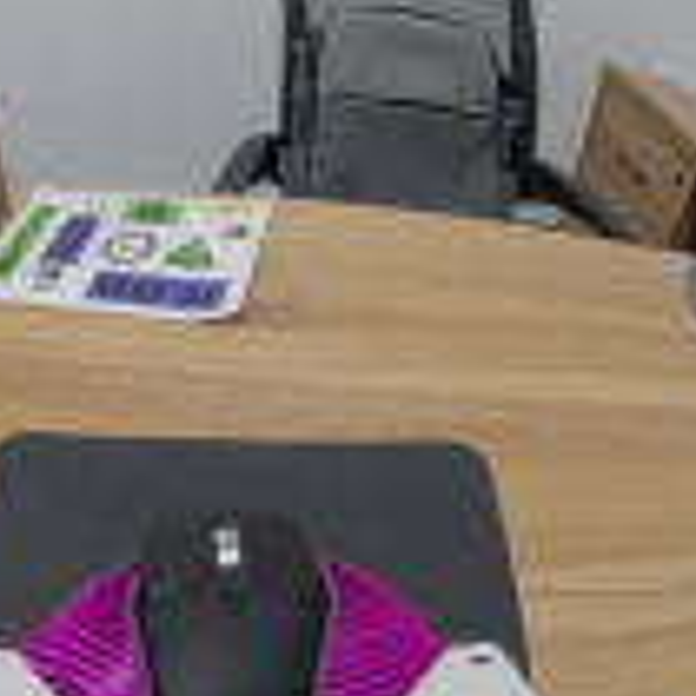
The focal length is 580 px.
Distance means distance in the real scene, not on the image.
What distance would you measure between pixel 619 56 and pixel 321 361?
1520 mm

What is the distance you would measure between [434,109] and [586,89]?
0.946 m

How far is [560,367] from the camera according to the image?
36.0 cm

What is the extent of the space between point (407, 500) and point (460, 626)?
0.068m

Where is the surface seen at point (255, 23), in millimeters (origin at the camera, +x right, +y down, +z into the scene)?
(-203, -826, 1298)

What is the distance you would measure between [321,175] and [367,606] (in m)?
0.681

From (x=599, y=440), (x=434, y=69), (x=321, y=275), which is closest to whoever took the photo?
(x=599, y=440)

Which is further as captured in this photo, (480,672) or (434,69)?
(434,69)

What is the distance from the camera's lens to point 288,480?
27.4 centimetres

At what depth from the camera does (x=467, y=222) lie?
0.471m

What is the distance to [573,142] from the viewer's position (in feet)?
5.020

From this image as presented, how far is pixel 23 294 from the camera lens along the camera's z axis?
1.115 feet

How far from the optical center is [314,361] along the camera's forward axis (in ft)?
1.105

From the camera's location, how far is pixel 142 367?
12.36 inches

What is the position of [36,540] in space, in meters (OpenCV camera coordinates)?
(-0.138, 0.089, 0.226)

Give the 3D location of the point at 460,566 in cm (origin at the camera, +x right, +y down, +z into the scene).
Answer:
(5.6, 10.0, 25.4)

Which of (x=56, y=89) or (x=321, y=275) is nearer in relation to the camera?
(x=321, y=275)

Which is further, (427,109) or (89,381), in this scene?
(427,109)

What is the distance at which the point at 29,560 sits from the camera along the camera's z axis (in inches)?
8.60

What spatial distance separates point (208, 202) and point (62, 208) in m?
0.120

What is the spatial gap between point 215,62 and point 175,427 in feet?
4.456

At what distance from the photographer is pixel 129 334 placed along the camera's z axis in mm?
330

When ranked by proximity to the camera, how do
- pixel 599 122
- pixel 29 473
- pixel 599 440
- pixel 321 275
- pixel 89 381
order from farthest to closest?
pixel 599 122
pixel 321 275
pixel 599 440
pixel 89 381
pixel 29 473
